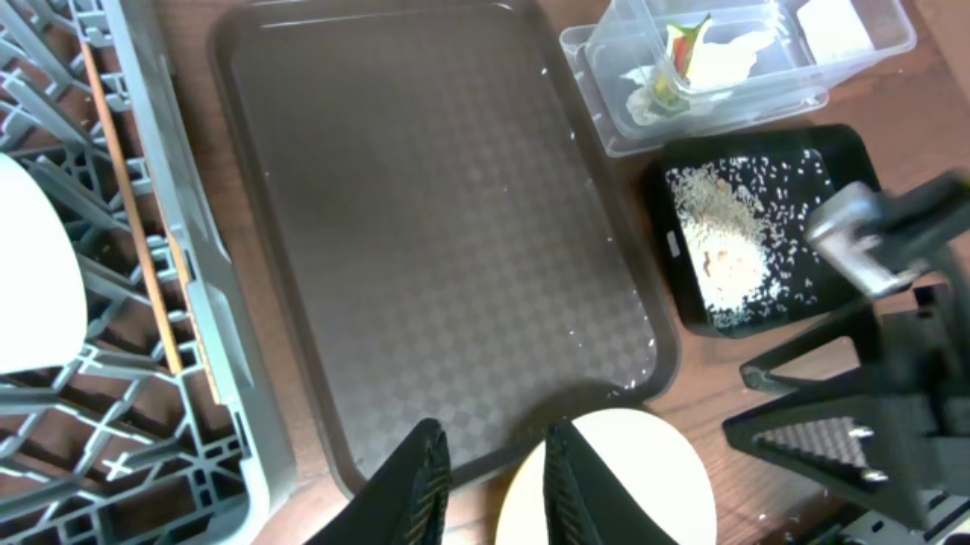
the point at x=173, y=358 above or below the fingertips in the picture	Above.
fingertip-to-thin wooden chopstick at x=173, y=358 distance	289 mm.
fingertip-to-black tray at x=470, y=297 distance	301 mm.
